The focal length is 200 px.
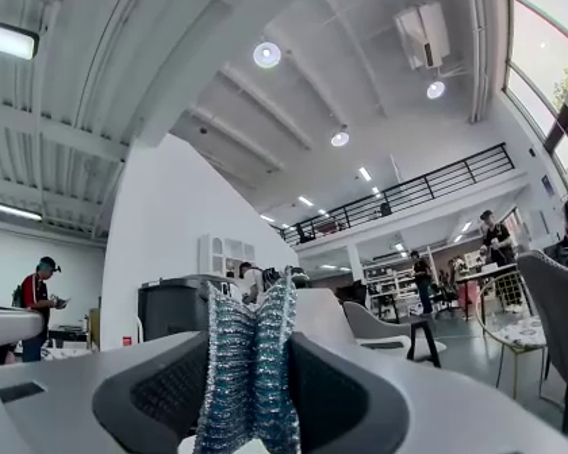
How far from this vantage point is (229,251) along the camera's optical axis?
2991mm

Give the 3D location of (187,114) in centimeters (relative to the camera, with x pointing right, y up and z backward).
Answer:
(-265.9, 327.0, -501.3)

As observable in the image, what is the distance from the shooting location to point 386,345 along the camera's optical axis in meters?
0.87

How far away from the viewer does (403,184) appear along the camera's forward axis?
5403 millimetres

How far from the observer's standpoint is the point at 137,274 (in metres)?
1.26

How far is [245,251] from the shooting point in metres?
3.30

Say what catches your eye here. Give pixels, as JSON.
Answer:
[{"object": "silvery blue mesh scrubber", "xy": [244, 395]}]

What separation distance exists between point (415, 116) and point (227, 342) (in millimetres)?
7218

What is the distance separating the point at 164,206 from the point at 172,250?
0.63m

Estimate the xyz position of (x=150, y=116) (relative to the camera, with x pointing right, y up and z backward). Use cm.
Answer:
(-111.1, 97.1, -141.5)

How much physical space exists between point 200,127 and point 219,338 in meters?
6.73

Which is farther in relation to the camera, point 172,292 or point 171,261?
point 171,261

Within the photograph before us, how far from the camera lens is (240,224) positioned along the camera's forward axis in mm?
3676

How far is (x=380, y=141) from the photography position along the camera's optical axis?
5.82 m

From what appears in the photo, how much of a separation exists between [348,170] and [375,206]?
1.42 meters

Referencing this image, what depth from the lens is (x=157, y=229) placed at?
7.360 ft

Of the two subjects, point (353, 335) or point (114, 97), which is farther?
point (114, 97)

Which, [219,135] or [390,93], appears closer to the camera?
[390,93]
